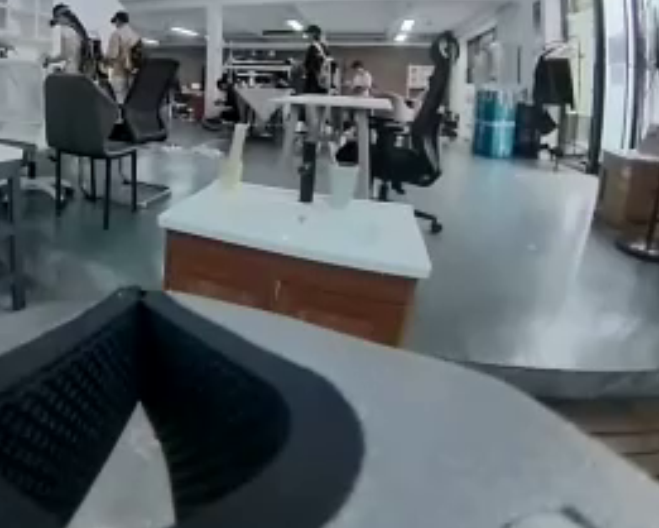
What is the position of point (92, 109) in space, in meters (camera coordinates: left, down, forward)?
(1.010, -0.638, 1.369)

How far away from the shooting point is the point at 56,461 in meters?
0.07

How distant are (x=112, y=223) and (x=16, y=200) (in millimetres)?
668

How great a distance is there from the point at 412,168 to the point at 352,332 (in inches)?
56.49

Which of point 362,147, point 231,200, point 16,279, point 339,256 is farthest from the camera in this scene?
point 362,147

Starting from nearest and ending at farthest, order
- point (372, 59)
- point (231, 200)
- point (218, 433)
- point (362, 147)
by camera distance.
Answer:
1. point (218, 433)
2. point (231, 200)
3. point (362, 147)
4. point (372, 59)

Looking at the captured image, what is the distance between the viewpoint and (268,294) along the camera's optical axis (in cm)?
90.3

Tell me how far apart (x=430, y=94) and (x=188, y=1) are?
4.92 meters

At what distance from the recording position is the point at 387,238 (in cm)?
94.1

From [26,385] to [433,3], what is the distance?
20.707 ft

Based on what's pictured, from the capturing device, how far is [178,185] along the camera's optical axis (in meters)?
2.65

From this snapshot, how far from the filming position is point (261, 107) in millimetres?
4498

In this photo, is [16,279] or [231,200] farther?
[16,279]

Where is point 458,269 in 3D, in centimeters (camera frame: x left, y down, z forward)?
(-63.5, 4.2, 212.6)

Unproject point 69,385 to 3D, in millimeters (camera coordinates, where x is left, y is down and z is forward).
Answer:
(52, 31, 74)

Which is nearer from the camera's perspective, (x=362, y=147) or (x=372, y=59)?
(x=362, y=147)

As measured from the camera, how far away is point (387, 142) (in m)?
2.08

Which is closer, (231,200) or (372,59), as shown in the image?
(231,200)

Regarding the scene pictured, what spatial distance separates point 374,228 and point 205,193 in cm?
46.5

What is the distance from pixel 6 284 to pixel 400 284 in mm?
1535

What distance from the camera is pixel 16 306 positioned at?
4.507 feet

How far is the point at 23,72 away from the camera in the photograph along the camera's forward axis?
128.6 cm

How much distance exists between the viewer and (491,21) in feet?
17.47
